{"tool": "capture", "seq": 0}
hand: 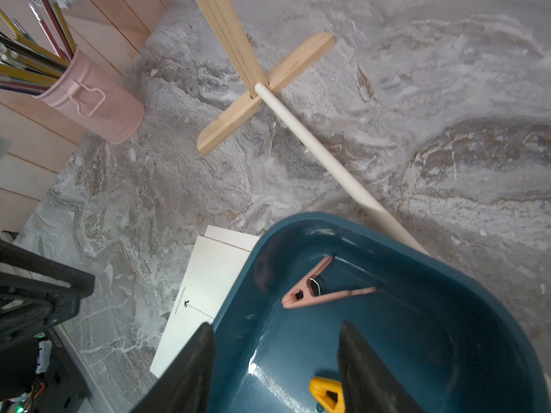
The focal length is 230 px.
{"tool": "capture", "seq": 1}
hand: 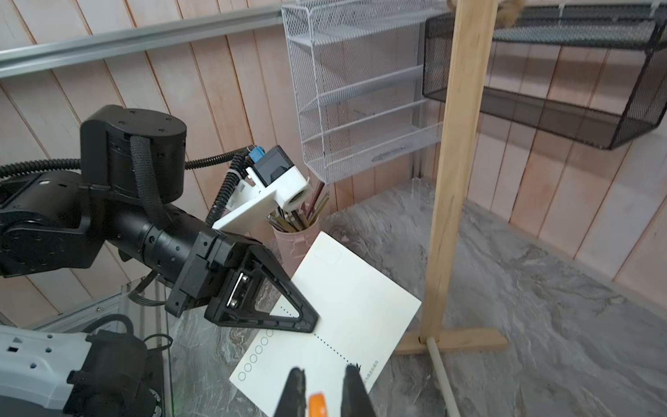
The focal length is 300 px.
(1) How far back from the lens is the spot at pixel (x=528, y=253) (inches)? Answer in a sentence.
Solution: It's 23.5 in away.
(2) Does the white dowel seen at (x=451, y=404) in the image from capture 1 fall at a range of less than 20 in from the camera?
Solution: Yep.
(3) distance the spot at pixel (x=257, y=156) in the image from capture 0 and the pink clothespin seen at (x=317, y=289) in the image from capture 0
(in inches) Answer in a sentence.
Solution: They're about 6.6 in apart.
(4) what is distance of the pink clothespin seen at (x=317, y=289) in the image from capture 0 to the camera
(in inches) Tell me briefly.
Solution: 8.2 in from the camera.
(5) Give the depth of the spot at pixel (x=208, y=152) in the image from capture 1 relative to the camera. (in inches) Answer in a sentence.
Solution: Its depth is about 23.3 in.
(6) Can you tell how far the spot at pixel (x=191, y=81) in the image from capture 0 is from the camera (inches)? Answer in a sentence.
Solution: Its depth is about 15.7 in.
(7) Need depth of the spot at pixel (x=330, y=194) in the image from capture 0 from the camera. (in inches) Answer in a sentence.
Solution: It's 9.4 in away.
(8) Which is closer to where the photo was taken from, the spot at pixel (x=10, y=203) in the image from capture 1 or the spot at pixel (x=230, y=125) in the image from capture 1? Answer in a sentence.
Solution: The spot at pixel (x=10, y=203) in the image from capture 1 sits closer.
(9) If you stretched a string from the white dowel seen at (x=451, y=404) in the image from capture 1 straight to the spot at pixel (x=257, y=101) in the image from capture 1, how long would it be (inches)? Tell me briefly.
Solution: About 22.6 in.
